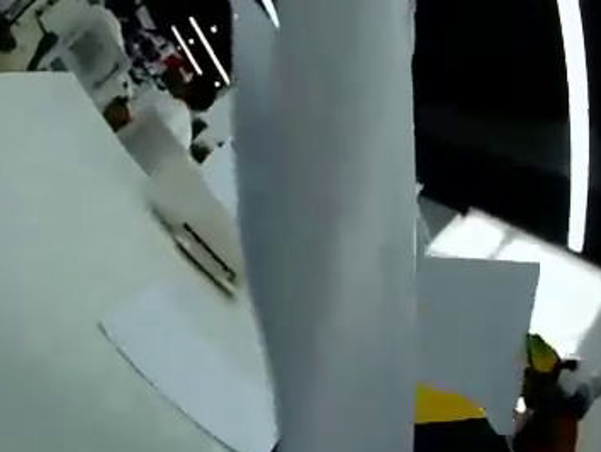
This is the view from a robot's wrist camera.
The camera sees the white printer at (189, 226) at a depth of 90.9 cm.
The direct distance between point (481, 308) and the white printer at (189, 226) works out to 77.6 cm.
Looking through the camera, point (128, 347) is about 28.4 cm away.
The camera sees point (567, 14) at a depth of 111.7 cm.
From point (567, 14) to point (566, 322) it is 226.5 cm.
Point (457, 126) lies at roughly 304.2 cm from the camera.
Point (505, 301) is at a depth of 28.0 cm.
